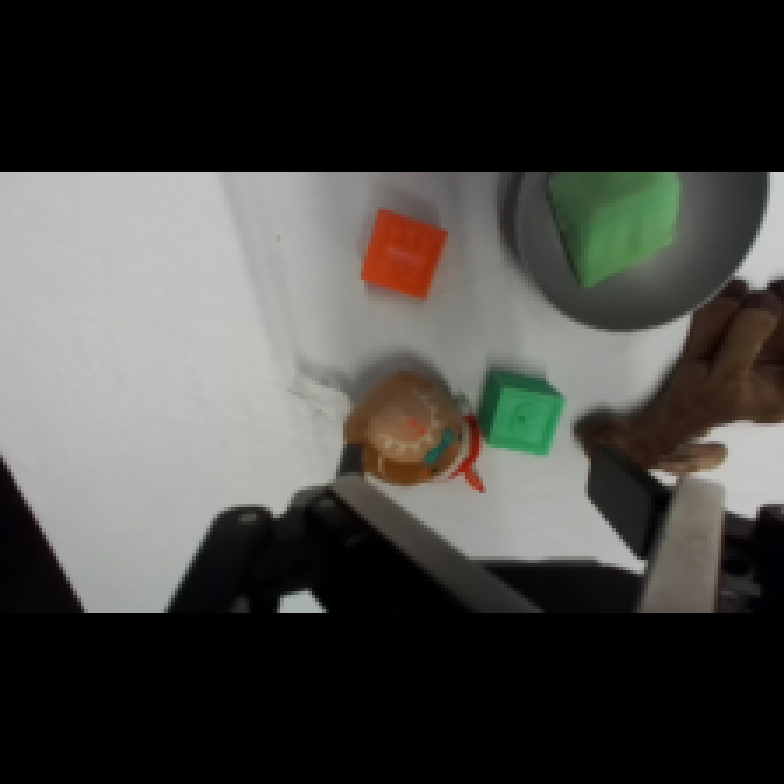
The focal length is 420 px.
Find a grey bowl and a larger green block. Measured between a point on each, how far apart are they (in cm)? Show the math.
Grey bowl: at (544, 264), depth ≈ 37.1 cm
Larger green block: at (614, 225), depth ≈ 32.7 cm
Gap across the image ≈ 4.2 cm
Depth gap = 37.1 - 32.7 = 4.4 cm
Distance = √(gap across the image² + depth gap²) = √(4.2² + 4.4²) = 6.1 cm
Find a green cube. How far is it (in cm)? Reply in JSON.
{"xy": [523, 414], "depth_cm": 37.3}
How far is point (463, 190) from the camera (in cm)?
36.2
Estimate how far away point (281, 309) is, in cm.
40.0
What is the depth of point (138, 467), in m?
0.459
